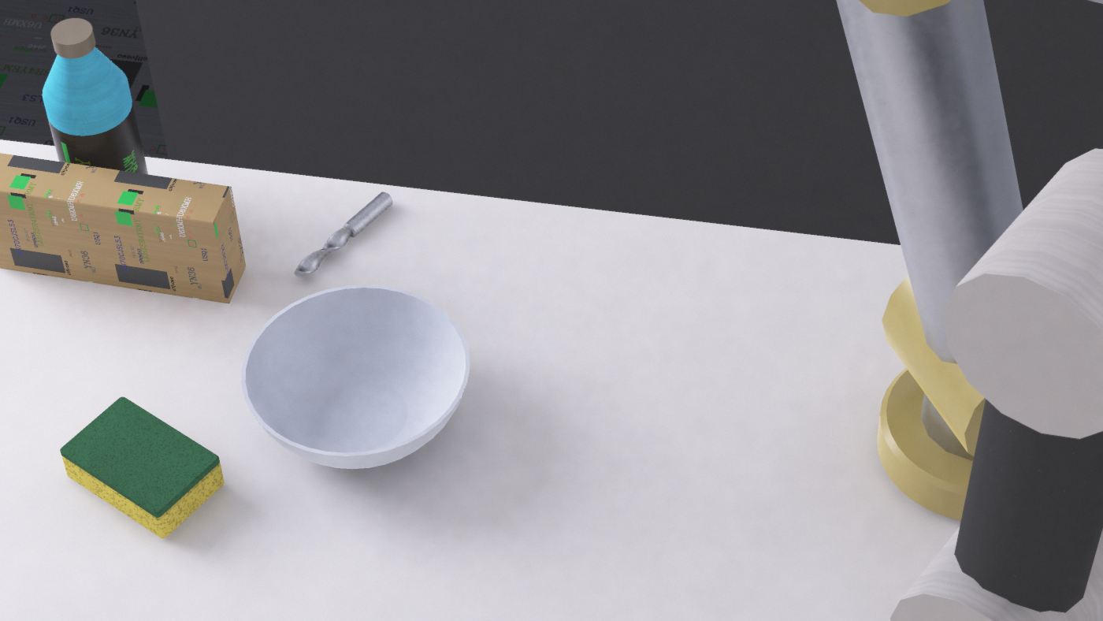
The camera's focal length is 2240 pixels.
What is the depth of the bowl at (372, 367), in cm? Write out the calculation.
Actual span ≈ 15.5 cm
Opposite edges: (260, 424), (457, 325)
Span in the image = √((457 − 260)² + (424 − 325)²) = 220 px
Distance = focal length × actual span / span in the image = 2240 × 15.5 / 220 = 157.8 cm
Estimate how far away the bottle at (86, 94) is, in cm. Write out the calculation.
Actual span ≈ 11.6 cm
Opposite edges: (69, 19), (103, 167)
Span in the image = √((103 − 69)² + (167 − 19)²) = 152 px
Distance = focal length × actual span / span in the image = 2240 × 11.6 / 152 = 170.9 cm
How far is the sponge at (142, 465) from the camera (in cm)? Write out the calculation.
Actual span ≈ 10.0 cm
Opposite edges: (85, 428), (201, 504)
Span in the image = √((201 − 85)² + (504 − 428)²) = 139 px
Distance = focal length × actual span / span in the image = 2240 × 10.0 / 139 = 161.2 cm
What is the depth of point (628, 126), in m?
2.154
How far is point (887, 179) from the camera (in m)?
1.324
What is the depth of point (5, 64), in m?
3.263
